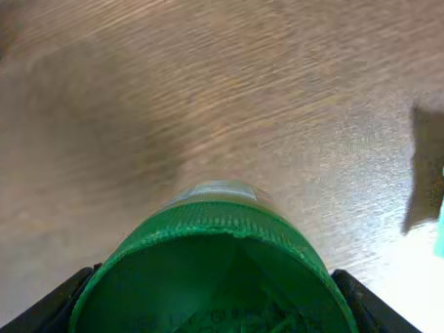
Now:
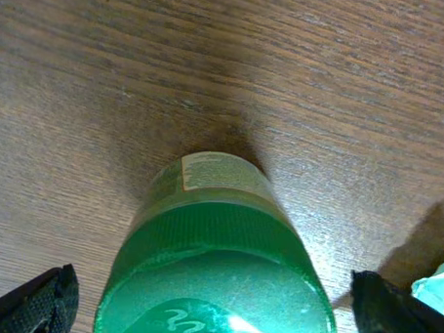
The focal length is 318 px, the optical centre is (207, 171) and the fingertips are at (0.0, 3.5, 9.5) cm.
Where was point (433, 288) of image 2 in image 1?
out of view
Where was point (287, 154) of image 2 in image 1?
[283, 150]
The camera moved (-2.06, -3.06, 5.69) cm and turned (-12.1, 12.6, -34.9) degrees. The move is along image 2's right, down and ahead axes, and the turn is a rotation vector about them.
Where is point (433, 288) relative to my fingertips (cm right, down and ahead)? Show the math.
In image 1: out of view, so can't triangulate
Estimated depth ≈ 15.8 cm
Right of the camera ≈ 11.4 cm
Down from the camera ≈ 5.9 cm
From the fingertips = (right, down, depth) - fingertips = (11.4, 5.9, 15.8) - (0.0, 3.5, 9.5) = (11.4, 2.4, 6.3) cm
Would closing now pinch that exact spot? no
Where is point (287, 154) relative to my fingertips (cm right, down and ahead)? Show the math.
In image 1: (283, 150)
Lens distortion: small
With the camera's turn undone = (283, 150) rotated by (12.1, -12.6, 34.9) degrees = (235, 113)
Parallax in x = 235 - 287 = -52 px
Pixels from centre = 235 - 207 = 28 px
Depth = (focal length · move right - pixels from centre · move ahead) / parallax = (318 · (-2.06) - 28 · 5.69) / (-52) = (-655.08 - 159.32) / (-52) = -814.4 / (-52) = 15.7 cm
Right of the camera = (x - centre x) · depth / focal length = (287 - 207) · 15.7 / 318 = 3.9 cm
Down from the camera = (y - centre y) · depth / focal length = (154 - 171) · 15.7 / 318 = -0.8 cm
From the fingertips = (right, down, depth) - fingertips = (3.9, -0.8, 15.7) - (0.0, 3.5, 9.5) = (3.9, -4.3, 6.2) cm
Would closing now pinch that exact spot? no
